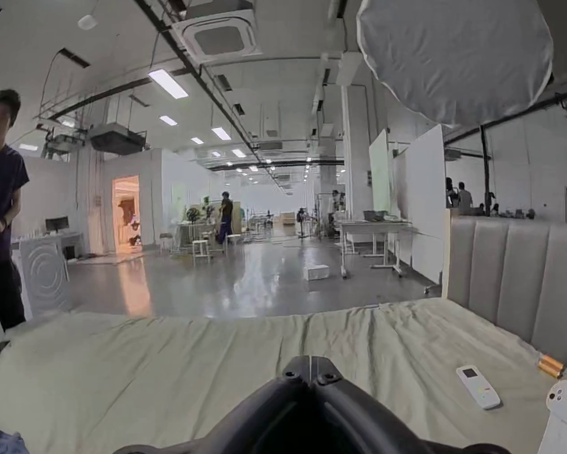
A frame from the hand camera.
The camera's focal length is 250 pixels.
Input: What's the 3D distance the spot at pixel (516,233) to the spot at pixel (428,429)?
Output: In the real scene, the spot at pixel (516,233) and the spot at pixel (428,429) are separated by 23.8 in, point to point.
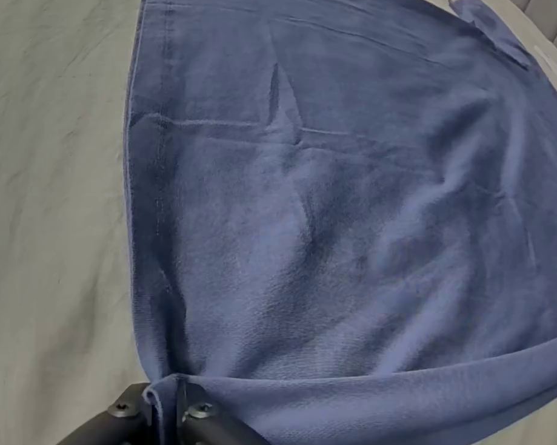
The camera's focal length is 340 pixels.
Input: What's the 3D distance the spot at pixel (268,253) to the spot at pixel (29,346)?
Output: In the real scene, the spot at pixel (268,253) and the spot at pixel (29,346) are separated by 4.1 in, point to point.
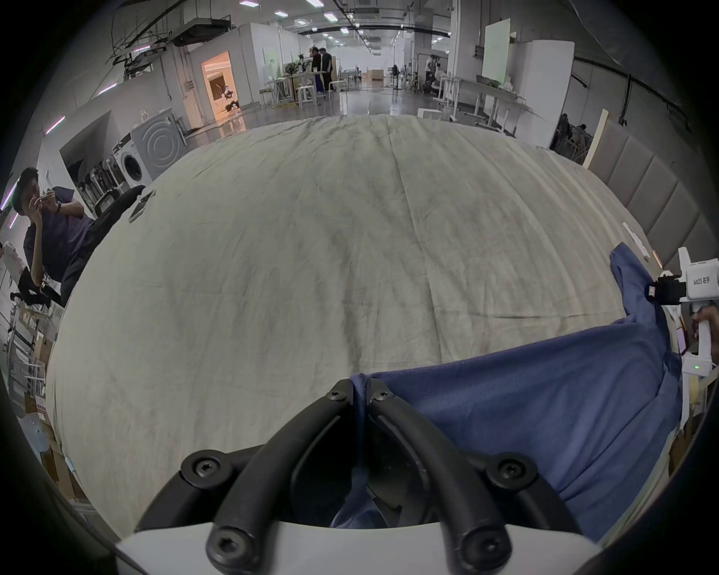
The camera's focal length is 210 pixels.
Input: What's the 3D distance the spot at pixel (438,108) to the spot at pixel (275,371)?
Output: In the real scene, the spot at pixel (438,108) and the spot at pixel (275,371) are separated by 187.1 in, point to point.
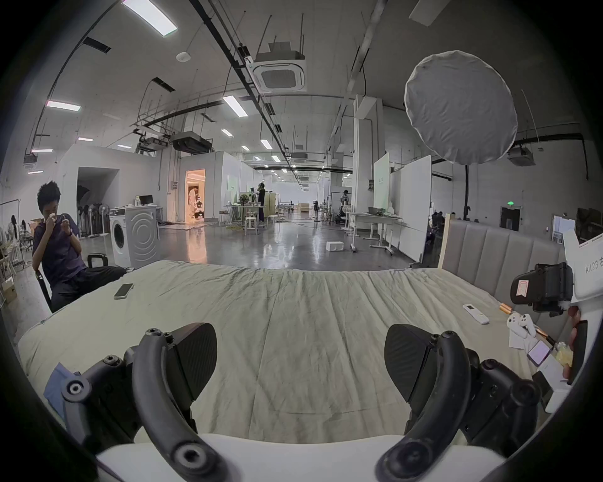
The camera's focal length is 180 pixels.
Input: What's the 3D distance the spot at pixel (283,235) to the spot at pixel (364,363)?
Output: In the real scene, the spot at pixel (283,235) and the spot at pixel (364,363) are separated by 170.4 in, point to point.
